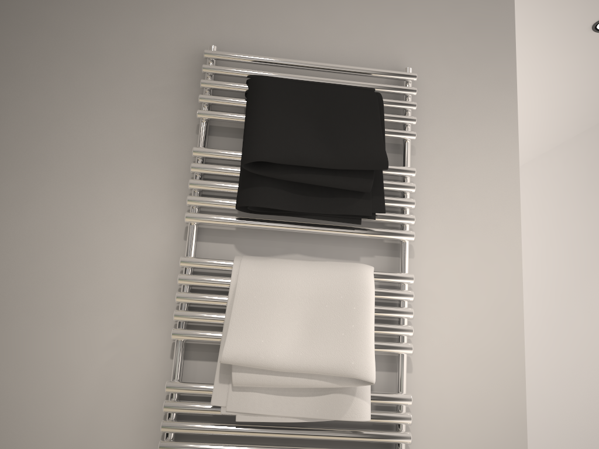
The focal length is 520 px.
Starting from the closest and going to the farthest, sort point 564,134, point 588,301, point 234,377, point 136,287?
point 234,377
point 136,287
point 588,301
point 564,134

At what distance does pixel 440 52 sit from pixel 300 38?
333 millimetres

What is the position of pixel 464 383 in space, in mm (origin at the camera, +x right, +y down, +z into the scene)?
(340, 363, 1066)

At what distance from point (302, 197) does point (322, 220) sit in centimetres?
10

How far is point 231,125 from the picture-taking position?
3.70 ft

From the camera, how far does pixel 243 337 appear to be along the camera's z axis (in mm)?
941

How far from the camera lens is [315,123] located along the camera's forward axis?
102 cm

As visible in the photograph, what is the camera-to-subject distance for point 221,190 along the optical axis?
3.46 feet

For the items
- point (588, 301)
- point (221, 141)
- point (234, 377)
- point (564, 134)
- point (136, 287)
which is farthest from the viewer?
point (564, 134)

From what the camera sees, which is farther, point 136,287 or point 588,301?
point 588,301

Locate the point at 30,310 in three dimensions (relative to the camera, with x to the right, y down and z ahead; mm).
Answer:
(-523, 199, 1006)

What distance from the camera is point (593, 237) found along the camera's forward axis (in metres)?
2.88

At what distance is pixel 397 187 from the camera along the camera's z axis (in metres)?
1.09

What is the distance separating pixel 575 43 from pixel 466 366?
66.5 inches

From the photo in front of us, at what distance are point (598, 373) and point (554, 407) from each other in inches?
18.8

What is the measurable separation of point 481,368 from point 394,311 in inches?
9.0

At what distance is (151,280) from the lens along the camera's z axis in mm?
1042

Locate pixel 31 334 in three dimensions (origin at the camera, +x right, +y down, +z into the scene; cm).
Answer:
(-51, 24, 100)

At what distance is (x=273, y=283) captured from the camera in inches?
38.7

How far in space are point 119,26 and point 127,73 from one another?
0.11 m

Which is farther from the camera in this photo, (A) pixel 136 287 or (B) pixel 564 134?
(B) pixel 564 134

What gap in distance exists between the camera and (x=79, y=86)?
1.11 metres

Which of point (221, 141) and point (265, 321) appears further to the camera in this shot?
point (221, 141)
